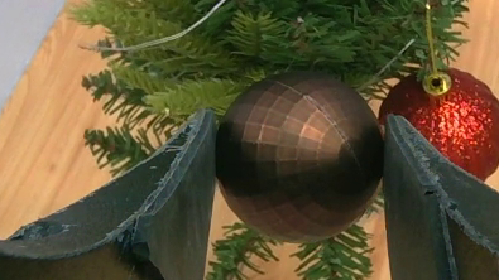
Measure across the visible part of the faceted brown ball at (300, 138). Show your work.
Real size ≈ 4.5 cm
Endpoints: (300, 71), (300, 242)
Apparent size = 242 − 71 = 171 px
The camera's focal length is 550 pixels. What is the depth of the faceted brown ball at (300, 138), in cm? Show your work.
Depth = focal length × real size ÷ apparent size = 550 × 4.5 ÷ 171 = 14.5 cm
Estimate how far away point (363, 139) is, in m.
0.139
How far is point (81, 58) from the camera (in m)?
0.624
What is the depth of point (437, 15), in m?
0.221
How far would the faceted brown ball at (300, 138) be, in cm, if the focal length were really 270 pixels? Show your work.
Depth = focal length × real size ÷ apparent size = 270 × 4.5 ÷ 171 = 7.1 cm
